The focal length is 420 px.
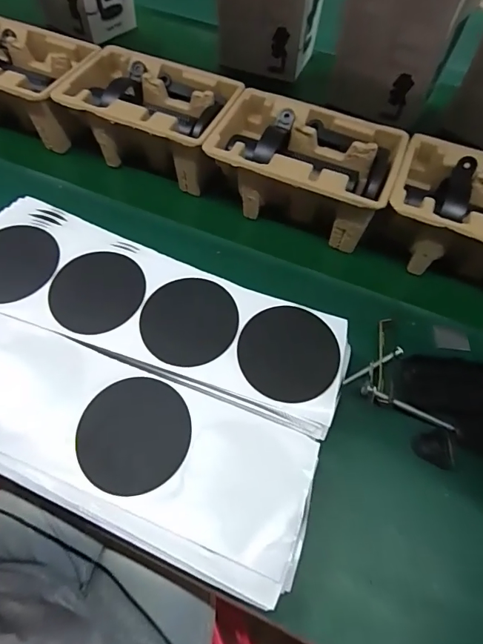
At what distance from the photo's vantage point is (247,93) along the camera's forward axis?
0.541 m

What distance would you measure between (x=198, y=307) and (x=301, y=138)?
0.903 ft

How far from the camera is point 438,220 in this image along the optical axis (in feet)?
1.484

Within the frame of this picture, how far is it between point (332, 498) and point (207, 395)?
0.543 feet

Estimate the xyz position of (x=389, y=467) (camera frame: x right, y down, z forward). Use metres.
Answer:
(0.145, 0.139, 0.439)

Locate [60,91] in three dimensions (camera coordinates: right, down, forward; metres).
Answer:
(-0.242, -0.308, 0.531)

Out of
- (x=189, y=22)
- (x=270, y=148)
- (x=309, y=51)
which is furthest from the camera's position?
(x=189, y=22)

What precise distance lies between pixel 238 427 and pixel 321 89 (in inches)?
25.68

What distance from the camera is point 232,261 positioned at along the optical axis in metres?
0.541

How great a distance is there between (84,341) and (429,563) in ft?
1.218

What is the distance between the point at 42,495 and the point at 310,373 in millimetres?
249

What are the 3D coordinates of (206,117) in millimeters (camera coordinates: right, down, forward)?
(-48, -274, 538)

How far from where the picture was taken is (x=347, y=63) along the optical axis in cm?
66.0

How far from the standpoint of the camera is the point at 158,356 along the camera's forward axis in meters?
0.402

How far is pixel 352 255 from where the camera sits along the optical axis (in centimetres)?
55.9

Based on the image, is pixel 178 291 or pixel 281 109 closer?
pixel 178 291

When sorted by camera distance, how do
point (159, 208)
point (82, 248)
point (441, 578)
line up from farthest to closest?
point (159, 208) > point (82, 248) > point (441, 578)

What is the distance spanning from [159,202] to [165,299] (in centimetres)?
23.4

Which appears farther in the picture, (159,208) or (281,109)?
(159,208)

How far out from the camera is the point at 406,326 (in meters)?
0.504

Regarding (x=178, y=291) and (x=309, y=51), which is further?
(x=309, y=51)

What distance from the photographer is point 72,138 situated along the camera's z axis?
0.620 meters

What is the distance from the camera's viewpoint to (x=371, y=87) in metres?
0.654
